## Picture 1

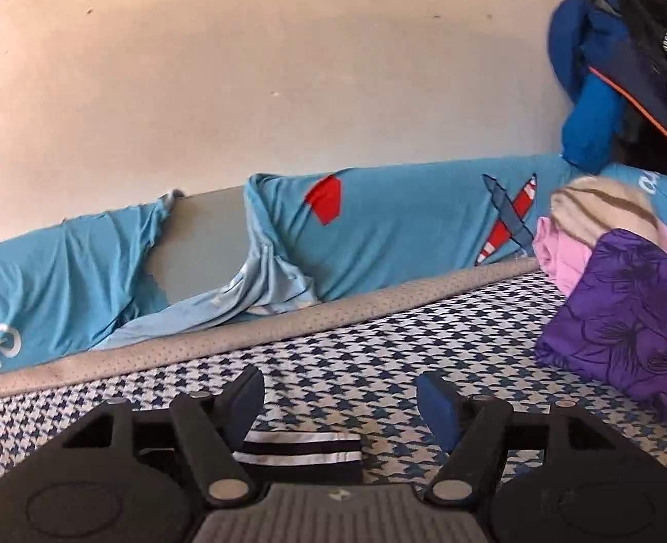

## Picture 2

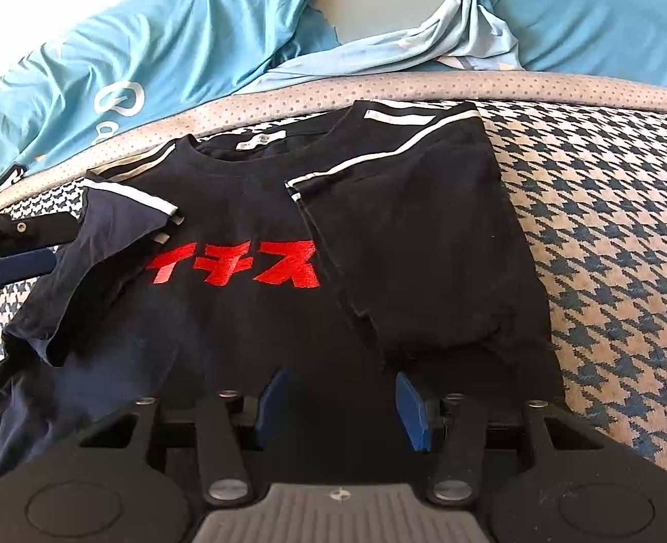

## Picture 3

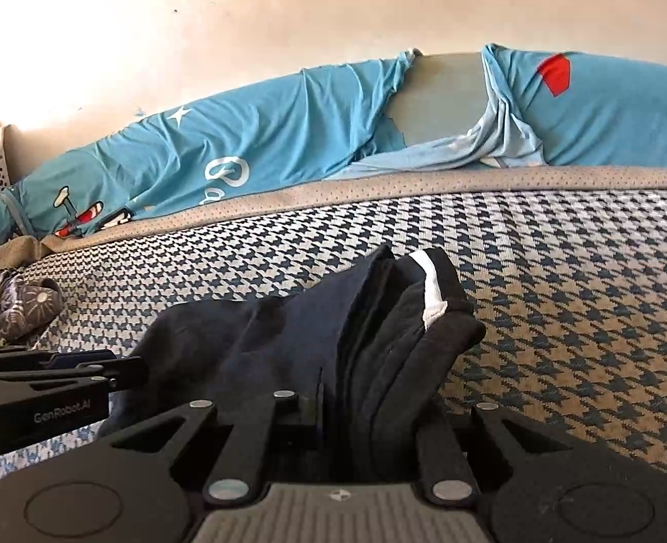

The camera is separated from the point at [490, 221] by 0.364 m.
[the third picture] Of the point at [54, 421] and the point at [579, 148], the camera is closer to the point at [54, 421].
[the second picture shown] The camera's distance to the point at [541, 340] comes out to 0.157 m.
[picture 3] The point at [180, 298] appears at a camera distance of 0.386 m.
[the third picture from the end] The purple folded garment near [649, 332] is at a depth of 0.259 m.
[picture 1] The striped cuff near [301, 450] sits 0.274 m from the camera.
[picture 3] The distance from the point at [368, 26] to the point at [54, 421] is 0.579 m.
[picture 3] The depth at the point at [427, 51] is 0.479 m.
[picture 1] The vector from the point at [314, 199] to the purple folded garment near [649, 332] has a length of 0.403 m.
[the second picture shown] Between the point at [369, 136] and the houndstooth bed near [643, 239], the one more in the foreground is the houndstooth bed near [643, 239].
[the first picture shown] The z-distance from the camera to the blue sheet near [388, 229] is 0.496 m.
